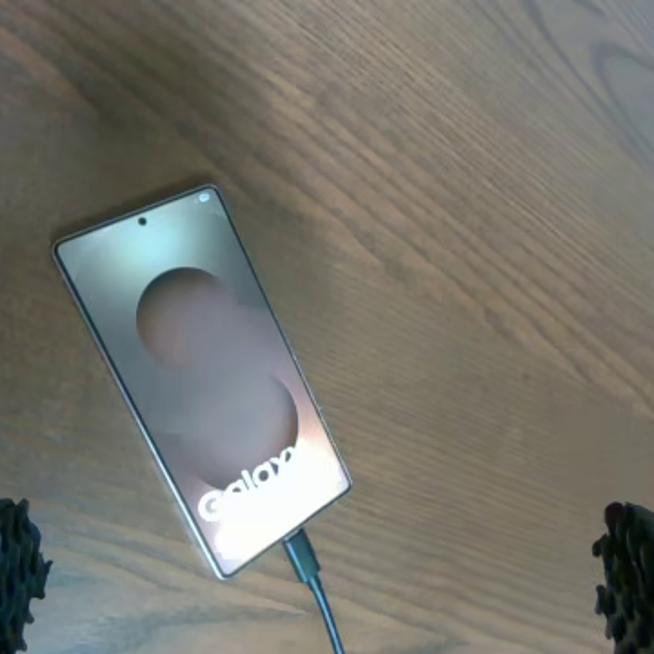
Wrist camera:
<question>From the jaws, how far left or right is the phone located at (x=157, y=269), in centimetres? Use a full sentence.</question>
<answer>Laterally, the phone lies away from the gripper tips by 7.4 cm left.</answer>
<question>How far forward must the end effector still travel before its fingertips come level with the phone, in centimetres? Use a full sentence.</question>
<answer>Projected onto the approach axis, the distance from the fingertips to the phone comes to 16.8 cm.</answer>
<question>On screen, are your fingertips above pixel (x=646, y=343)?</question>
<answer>No.</answer>
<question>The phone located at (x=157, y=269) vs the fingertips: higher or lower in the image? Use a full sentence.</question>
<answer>The phone located at (x=157, y=269) is higher in the image.</answer>
